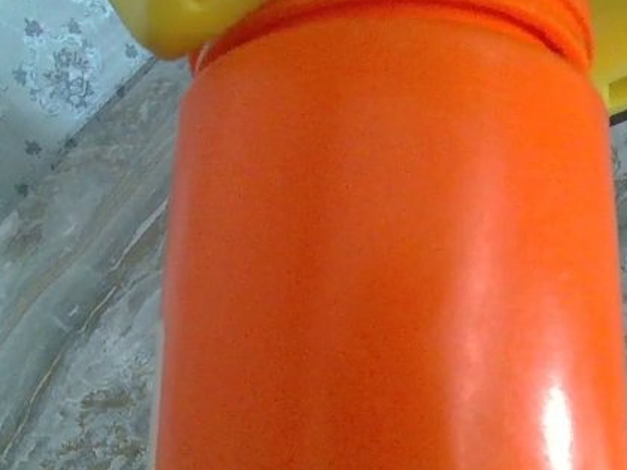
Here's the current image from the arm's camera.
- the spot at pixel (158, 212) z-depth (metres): 0.436
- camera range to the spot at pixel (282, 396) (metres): 0.052
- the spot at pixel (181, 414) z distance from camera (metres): 0.058
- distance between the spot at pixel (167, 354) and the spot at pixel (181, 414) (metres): 0.007
